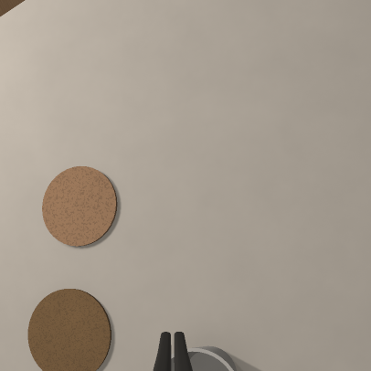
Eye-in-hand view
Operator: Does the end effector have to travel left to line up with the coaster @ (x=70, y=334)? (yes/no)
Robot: Yes
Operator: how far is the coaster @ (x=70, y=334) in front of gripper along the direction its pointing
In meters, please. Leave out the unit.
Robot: 0.294
